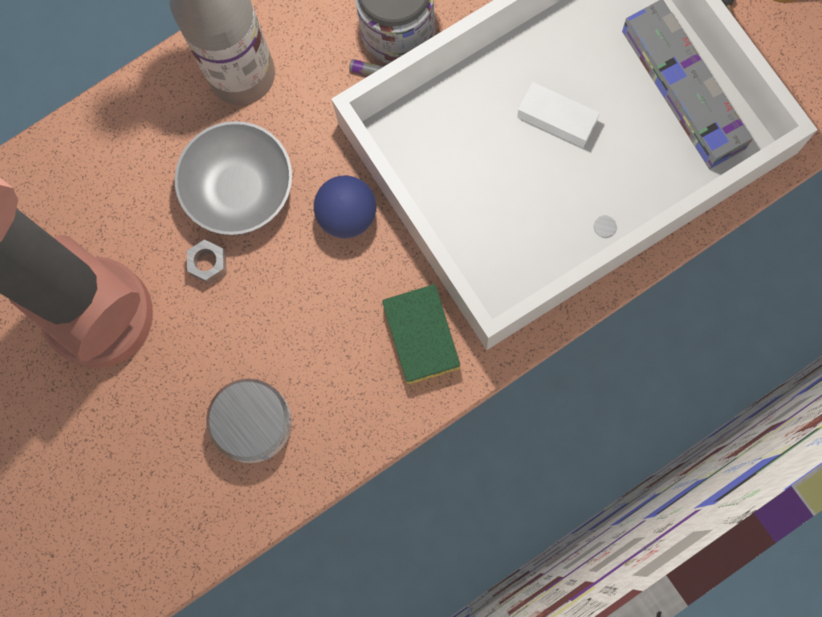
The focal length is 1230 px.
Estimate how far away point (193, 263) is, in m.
1.312
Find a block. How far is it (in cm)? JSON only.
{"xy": [558, 114], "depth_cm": 132.3}
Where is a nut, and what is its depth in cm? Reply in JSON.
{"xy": [201, 251], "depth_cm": 132.2}
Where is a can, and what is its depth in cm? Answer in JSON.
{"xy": [249, 420], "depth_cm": 126.2}
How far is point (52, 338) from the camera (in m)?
1.287
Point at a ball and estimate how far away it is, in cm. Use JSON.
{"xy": [344, 206], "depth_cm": 127.2}
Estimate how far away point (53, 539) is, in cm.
128.0
